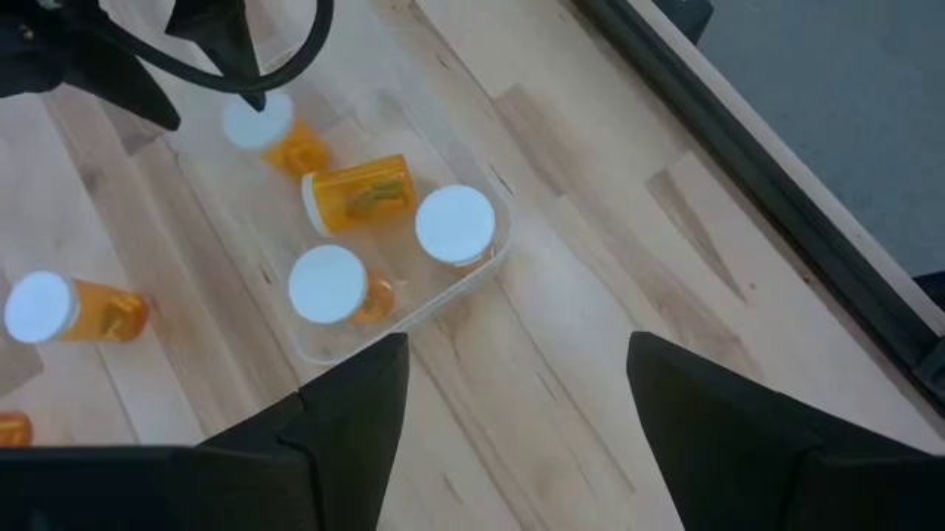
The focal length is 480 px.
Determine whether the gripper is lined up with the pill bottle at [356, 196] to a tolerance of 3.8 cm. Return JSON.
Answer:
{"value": false}
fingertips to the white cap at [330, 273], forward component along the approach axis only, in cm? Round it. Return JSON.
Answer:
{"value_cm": 16}
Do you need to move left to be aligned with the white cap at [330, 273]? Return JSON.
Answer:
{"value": true}
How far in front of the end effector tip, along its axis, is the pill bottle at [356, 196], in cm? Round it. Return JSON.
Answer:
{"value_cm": 22}
